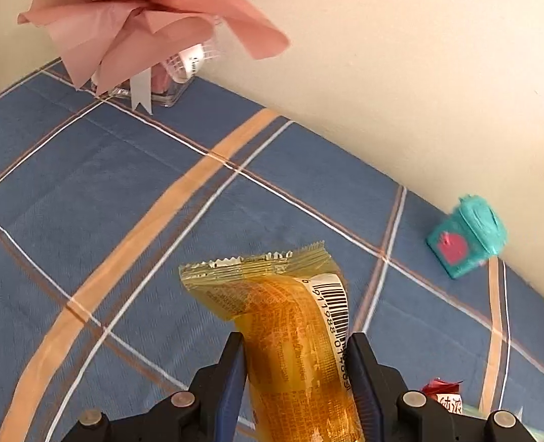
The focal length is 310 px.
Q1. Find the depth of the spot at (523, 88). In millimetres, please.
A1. Estimated at 302 mm.

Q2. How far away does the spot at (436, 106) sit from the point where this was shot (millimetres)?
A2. Maybe 390 mm.

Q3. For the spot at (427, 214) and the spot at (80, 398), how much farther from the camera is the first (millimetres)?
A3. Something like 252 mm.

